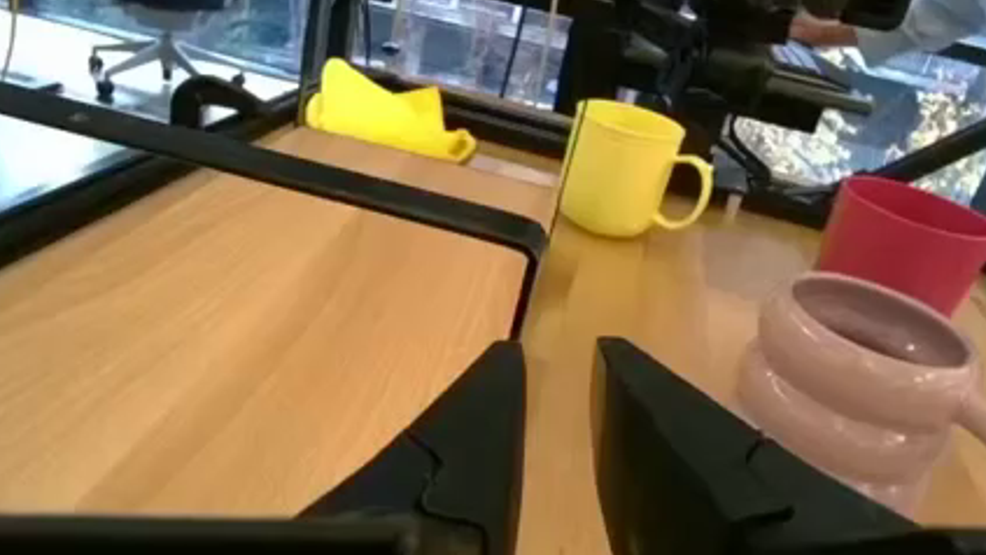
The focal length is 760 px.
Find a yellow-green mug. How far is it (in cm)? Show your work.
Position in the image: (628, 138)
Edge pixels: (623, 237), (654, 113)
Apparent size = sqrt((654 - 623)**2 + (237 - 113)**2) = 128 px
Physical size ~ 10.4 cm
Distance = focal length * physical size / apparent size = 760 * 10.4 / 128 = 61.8 cm
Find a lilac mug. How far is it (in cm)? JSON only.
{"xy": [861, 371], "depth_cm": 27.5}
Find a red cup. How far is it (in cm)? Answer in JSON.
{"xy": [907, 241], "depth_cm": 36.2}
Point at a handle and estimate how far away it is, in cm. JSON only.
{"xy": [984, 420], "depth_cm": 26.7}
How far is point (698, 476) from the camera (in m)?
0.065
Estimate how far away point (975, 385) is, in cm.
27.8
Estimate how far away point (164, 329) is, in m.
0.370
